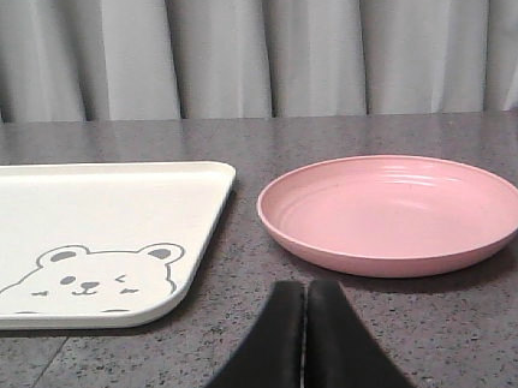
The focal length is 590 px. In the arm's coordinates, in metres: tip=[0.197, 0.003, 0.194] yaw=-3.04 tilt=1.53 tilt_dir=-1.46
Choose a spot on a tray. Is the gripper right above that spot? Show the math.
Tray: pixel (34, 245)
Spot straight below the gripper: below the picture
Offset right in the picture ≈ -0.210 m
Offset up in the picture ≈ 0.298 m
Picture right, in the arm's axes = (cos(yaw), sin(yaw)) = (cos(-3.04), sin(-3.04)) = (-0.995, -0.101)
Picture up, in the arm's axes = (-sin(yaw), cos(yaw)) = (0.101, -0.995)
Move = offset right · picture right + offset up · picture up = -0.210 · (-0.995, -0.101) + 0.298 · (0.101, -0.995) = (0.239, -0.275) m
Goal = tip + move = (0.197, 0.003) + (0.239, -0.275) = (0.436, -0.272) m
Distance to move = √(0.239² + (-0.275)²) = 0.364 m
Lined up (within 0.02 m)? 0.364 ≥ 0.02, so no
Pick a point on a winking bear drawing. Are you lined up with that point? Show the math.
Winking bear drawing: pixel (73, 281)
Spot straight below the gripper: below the picture
Offset right in the picture ≈ -0.159 m
Offset up in the picture ≈ 0.239 m
Picture right, in the arm's axes = (cos(yaw), sin(yaw)) = (cos(-3.04), sin(-3.04)) = (-0.995, -0.101)
Picture up, in the arm's axes = (-sin(yaw), cos(yaw)) = (0.101, -0.995)
Move = offset right · picture right + offset up · picture up = -0.159 · (-0.995, -0.101) + 0.239 · (0.101, -0.995) = (0.182, -0.222) m
Goal = tip + move = (0.197, 0.003) + (0.182, -0.222) = (0.379, -0.219) m
Distance to move = √(0.182² + (-0.222)²) = 0.287 m
Lined up (within 0.02 m)? 0.287 ≥ 0.02, so no
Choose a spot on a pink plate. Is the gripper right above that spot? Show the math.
Pink plate: pixel (381, 215)
Spot straight below the gripper: below the picture
Offset right in the picture ≈ 0.057 m
Offset up in the picture ≈ 0.324 m
Picture right, in the arm's axes = (cos(yaw), sin(yaw)) = (cos(-3.04), sin(-3.04)) = (-0.995, -0.101)
Picture up, in the arm's axes = (-sin(yaw), cos(yaw)) = (0.101, -0.995)
Move = offset right · picture right + offset up · picture up = 0.057 · (-0.995, -0.101) + 0.324 · (0.101, -0.995) = (-0.024, -0.328) m
Goal = tip + move = (0.197, 0.003) + (-0.024, -0.328) = (0.173, -0.325) m
Distance to move = √((-0.024)² + (-0.328)²) = 0.329 m
Lined up (within 0.02 m)? 0.329 ≥ 0.02, so no
